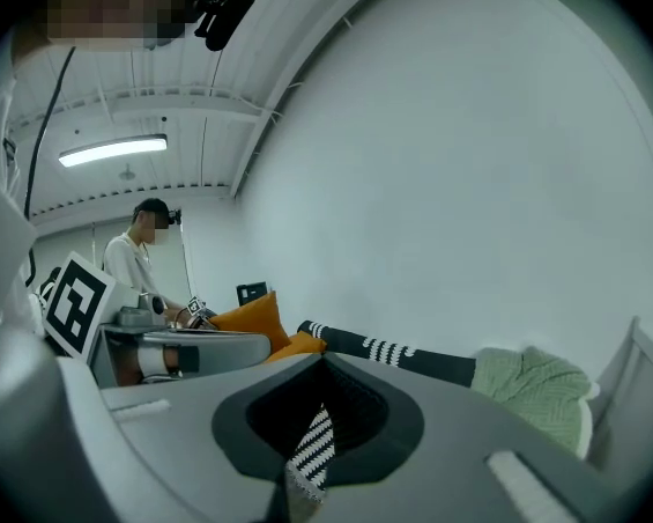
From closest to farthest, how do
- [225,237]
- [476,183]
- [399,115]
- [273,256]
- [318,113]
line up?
[476,183] < [399,115] < [318,113] < [273,256] < [225,237]

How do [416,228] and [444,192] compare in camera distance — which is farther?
[416,228]

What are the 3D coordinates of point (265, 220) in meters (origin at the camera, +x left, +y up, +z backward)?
(0.732, 0.497, -2.007)

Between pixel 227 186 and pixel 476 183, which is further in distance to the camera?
pixel 227 186

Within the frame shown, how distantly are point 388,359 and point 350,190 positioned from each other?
3.069 ft

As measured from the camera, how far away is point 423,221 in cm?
67.2

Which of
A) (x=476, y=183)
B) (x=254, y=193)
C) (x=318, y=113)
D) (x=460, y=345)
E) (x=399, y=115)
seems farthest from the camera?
(x=254, y=193)

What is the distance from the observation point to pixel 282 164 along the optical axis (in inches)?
60.86

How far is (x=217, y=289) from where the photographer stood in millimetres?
2600

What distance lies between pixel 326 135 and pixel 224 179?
2494mm

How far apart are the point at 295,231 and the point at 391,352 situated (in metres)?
1.17

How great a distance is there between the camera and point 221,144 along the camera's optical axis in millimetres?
1840

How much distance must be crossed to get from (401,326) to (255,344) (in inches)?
32.91

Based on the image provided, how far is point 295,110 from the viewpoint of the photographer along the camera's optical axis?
1287mm

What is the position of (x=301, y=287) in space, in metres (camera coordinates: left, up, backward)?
(0.229, -0.233, -1.545)

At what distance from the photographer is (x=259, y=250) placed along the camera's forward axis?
7.572ft

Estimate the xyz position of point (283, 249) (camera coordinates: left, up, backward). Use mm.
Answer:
(428, 124, -1717)

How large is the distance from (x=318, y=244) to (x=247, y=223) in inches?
73.77

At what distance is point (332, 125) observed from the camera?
3.255ft

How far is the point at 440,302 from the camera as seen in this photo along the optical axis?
0.64 meters

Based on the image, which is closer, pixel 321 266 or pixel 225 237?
pixel 321 266

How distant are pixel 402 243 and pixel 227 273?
283.1 centimetres

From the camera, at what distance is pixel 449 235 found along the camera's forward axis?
59.6cm
